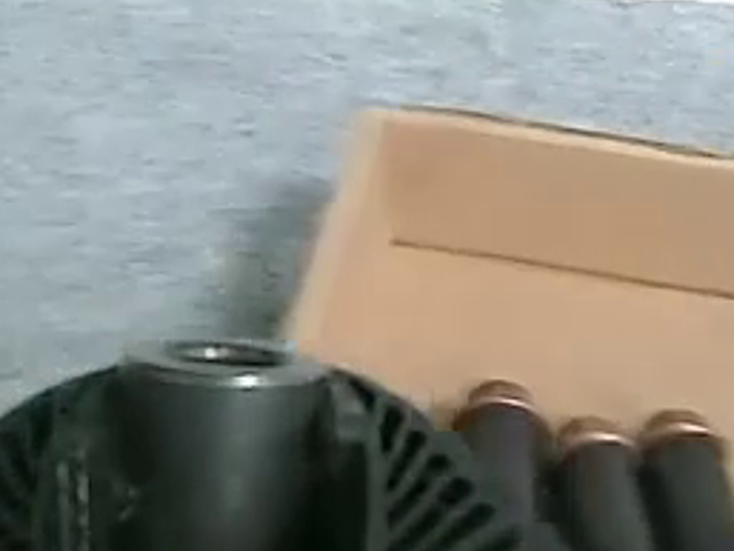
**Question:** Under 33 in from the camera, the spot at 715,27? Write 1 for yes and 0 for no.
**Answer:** 1

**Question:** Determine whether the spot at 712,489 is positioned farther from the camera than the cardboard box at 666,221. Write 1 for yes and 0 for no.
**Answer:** 0

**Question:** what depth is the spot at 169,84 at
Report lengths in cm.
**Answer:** ~39.0 cm

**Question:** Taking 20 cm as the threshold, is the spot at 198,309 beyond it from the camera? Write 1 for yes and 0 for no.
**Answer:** 1

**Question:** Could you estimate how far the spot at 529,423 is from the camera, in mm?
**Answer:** ~272 mm

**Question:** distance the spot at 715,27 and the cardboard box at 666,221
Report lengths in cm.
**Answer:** ~15.5 cm

